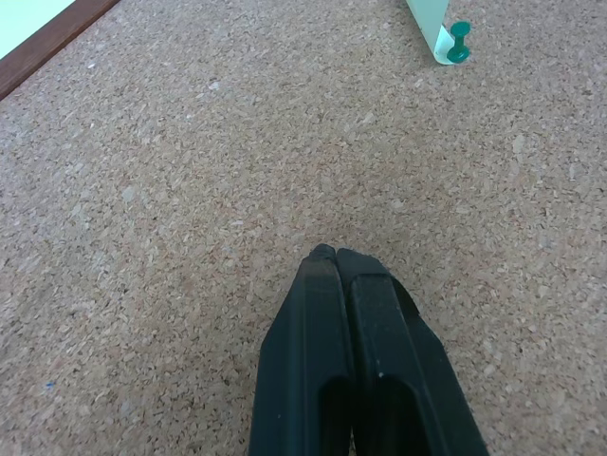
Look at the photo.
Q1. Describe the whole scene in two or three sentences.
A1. A speckled tan surface that looks like cork fills most of the view, with a brown edge crossing the top left corner. A closed dark gripper reaches in from the bottom. Near the top, a pin is stuck through the end of a pale strip.

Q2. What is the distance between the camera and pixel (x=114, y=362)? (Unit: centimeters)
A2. It's roughly 9.9cm from the lens.

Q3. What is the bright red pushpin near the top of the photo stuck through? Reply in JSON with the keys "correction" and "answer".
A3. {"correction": "The pushpin is green, not bright red.", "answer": "It is stuck through the end of a pale green strip."}

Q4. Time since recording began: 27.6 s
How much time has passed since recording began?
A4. 27.6 seconds have passed since recording began.

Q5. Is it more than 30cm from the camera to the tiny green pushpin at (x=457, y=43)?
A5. Nope.

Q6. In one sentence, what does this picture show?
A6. A dark gripper points at a speckled, cork-like surface, with a pushpin holding a piece of pale material near the top edge.

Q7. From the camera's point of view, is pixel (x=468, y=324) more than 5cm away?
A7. Yep.

